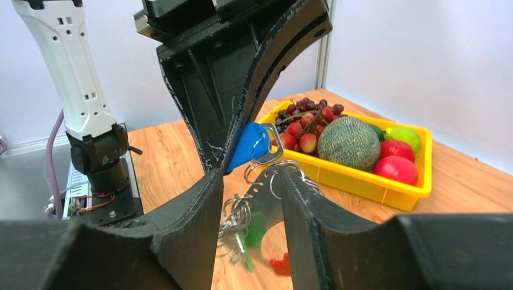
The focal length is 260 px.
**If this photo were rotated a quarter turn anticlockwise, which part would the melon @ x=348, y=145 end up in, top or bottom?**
top

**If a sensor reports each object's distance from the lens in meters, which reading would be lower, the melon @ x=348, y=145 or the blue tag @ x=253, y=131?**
the blue tag

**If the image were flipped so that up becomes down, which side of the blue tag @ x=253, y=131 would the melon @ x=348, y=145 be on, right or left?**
right

